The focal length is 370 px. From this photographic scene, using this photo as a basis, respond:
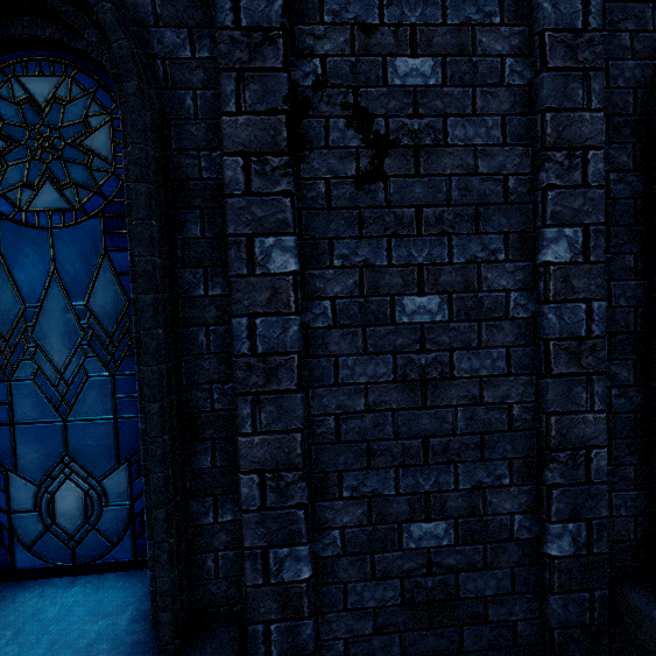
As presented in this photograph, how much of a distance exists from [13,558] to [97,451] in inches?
38.4

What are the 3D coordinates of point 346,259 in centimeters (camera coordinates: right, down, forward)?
(12, -44, 236)

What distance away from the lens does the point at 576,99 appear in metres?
2.36

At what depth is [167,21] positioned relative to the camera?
2127mm

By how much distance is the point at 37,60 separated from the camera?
242 centimetres

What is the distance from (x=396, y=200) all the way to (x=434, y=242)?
0.36 metres

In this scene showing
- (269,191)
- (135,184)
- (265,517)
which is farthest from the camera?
(265,517)

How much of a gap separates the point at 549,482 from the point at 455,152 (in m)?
2.25

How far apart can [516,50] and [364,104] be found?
1.06 m

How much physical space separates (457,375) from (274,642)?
81.2 inches

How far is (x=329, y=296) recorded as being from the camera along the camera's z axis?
2366 millimetres

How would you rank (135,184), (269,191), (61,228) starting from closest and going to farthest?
(135,184) < (269,191) < (61,228)

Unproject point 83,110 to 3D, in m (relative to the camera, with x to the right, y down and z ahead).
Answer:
(-1.71, -1.53, 2.48)

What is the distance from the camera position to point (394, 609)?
259cm

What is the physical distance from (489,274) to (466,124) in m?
0.97

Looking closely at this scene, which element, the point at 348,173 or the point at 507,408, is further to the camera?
the point at 507,408

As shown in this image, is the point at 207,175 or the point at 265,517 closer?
the point at 207,175

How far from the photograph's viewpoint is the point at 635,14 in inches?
95.5

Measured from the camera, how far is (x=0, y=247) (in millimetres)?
2498

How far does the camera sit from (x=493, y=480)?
259 cm

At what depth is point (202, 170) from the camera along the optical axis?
7.29 feet

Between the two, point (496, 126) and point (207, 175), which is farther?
point (496, 126)

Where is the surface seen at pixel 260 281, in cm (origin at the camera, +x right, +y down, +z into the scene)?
(-41, -29, 225)
